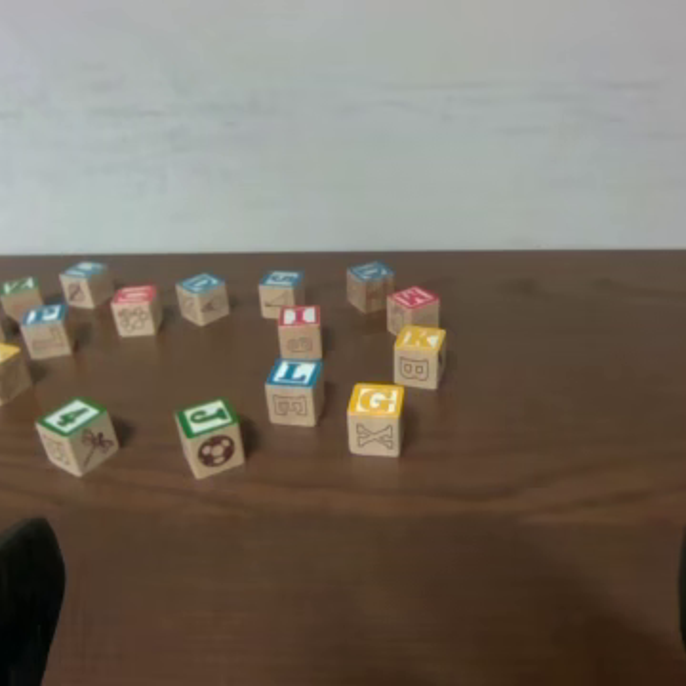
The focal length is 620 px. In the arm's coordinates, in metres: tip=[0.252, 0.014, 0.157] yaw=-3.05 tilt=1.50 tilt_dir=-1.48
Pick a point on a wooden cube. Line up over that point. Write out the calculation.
Wooden cube: pixel (75, 429)
Spot straight below the gripper: below the image
Error right in the image: about -0.166 m
Error up in the image: about 0.211 m
Image right, in the arm's axes = (cos(yaw), sin(yaw)) = (cos(-3.05), sin(-3.05)) = (-0.996, -0.091)
Image up, in the arm's axes = (-sin(yaw), cos(yaw)) = (0.091, -0.996)
Move = error right * image right + error up * image up = -0.166 * (-0.996, -0.091) + 0.211 * (0.091, -0.996) = (0.185, -0.195) m
Goal = tip + move = (0.252, 0.014) + (0.185, -0.195) = (0.437, -0.181) m
Length of the move = sqrt(0.185^2 + (-0.195)^2) = 0.269 m
Already lined up (within 0.02 m)? 0.269 >= 0.02, so no
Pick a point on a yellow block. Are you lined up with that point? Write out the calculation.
Yellow block: pixel (376, 401)
Spot straight below the gripper: below the image
Error right in the image: about 0.003 m
Error up in the image: about 0.229 m
Image right, in the arm's axes = (cos(yaw), sin(yaw)) = (cos(-3.05), sin(-3.05)) = (-0.996, -0.091)
Image up, in the arm's axes = (-sin(yaw), cos(yaw)) = (0.091, -0.996)
Move = error right * image right + error up * image up = 0.003 * (-0.996, -0.091) + 0.229 * (0.091, -0.996) = (0.018, -0.228) m
Goal = tip + move = (0.252, 0.014) + (0.018, -0.228) = (0.270, -0.214) m
Length of the move = sqrt(0.018^2 + (-0.228)^2) = 0.229 m
Lined up (within 0.02 m)? 0.229 >= 0.02, so no
